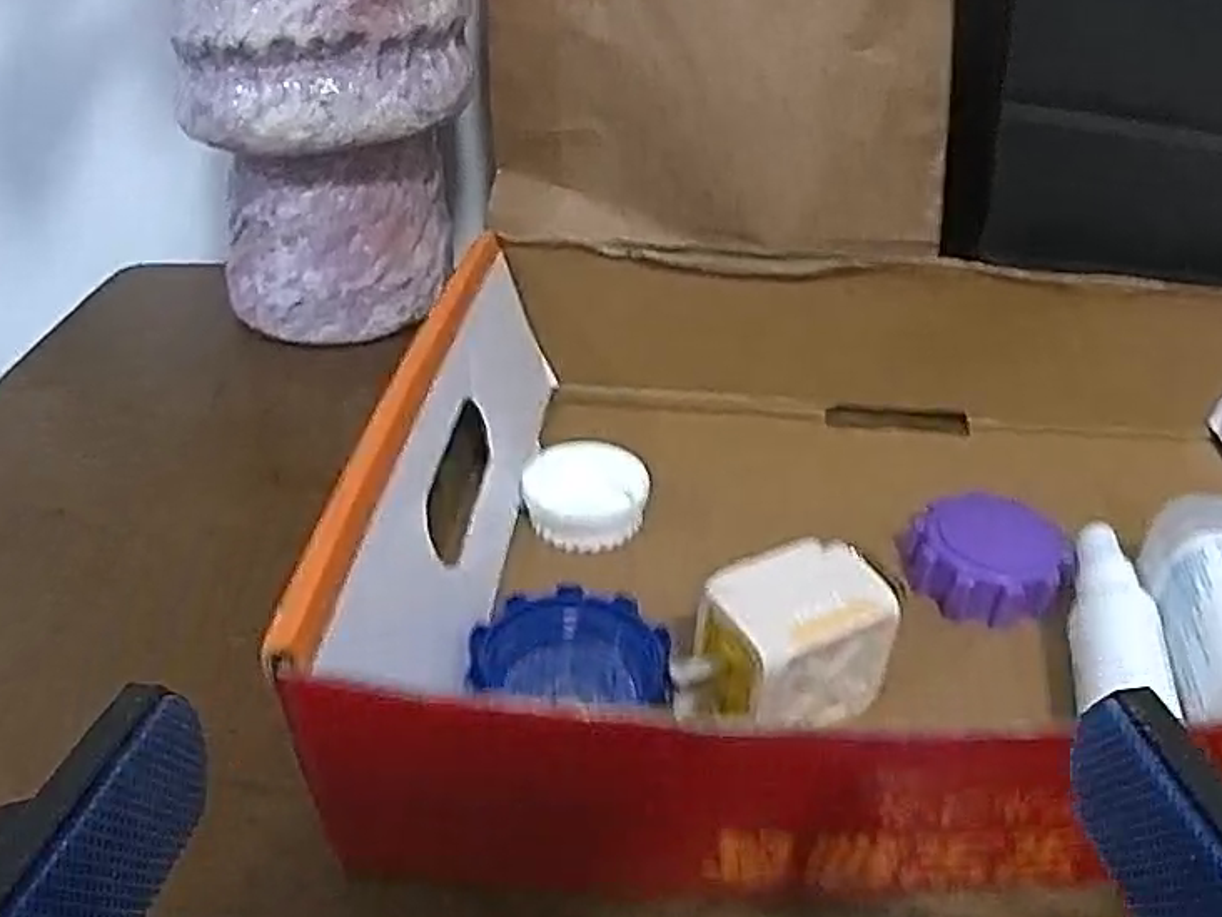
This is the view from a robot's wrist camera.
grip width for the small white cap seen at (581, 488): 0.040 meters.
camera depth of the small white cap seen at (581, 488): 0.328 meters.
real distance the purple lid seen at (990, 557) to the small white cap seen at (581, 488): 0.130 meters.
